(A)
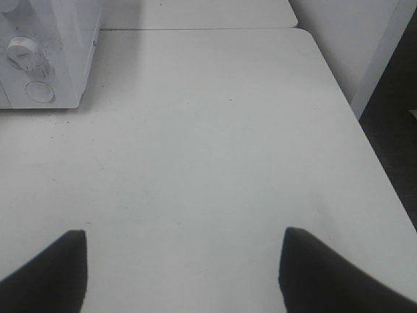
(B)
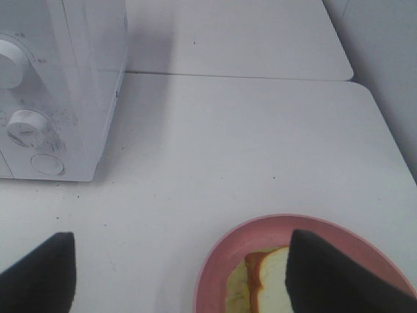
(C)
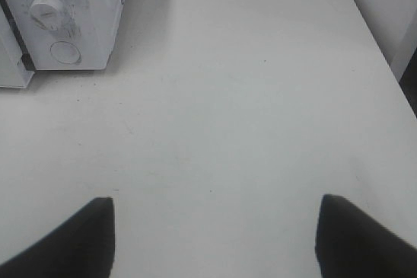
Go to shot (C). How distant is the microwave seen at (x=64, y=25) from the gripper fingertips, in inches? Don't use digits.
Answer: sixteen inches
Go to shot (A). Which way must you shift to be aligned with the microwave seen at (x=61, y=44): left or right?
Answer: left
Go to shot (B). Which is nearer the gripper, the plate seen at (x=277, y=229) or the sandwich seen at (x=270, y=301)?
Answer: the sandwich
